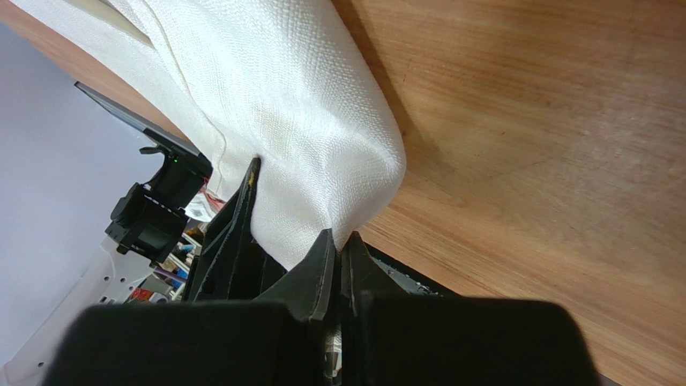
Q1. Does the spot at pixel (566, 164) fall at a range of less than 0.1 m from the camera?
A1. yes

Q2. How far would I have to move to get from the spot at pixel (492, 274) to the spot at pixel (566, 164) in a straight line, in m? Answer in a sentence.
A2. The distance separating the spot at pixel (492, 274) and the spot at pixel (566, 164) is roughly 0.118 m.

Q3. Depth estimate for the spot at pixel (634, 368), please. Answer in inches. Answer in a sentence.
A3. The spot at pixel (634, 368) has a depth from the camera of 7.1 in.

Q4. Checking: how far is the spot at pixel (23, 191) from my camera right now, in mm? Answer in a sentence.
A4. From the viewpoint of this photo, the spot at pixel (23, 191) is 628 mm away.

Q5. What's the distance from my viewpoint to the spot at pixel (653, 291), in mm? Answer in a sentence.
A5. From the lens, the spot at pixel (653, 291) is about 106 mm away.

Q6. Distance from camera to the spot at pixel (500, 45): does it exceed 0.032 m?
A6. yes

